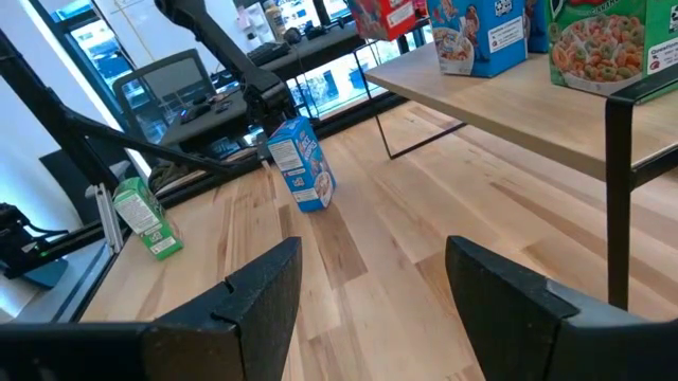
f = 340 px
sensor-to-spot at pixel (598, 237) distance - 0.30 m
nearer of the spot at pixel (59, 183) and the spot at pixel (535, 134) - the spot at pixel (535, 134)
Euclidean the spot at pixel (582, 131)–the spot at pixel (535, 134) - 0.02 m
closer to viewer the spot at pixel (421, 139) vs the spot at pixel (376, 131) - the spot at pixel (421, 139)
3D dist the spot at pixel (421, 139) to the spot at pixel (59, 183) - 4.06 m
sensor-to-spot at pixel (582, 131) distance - 0.18 m
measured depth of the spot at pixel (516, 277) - 0.07 m
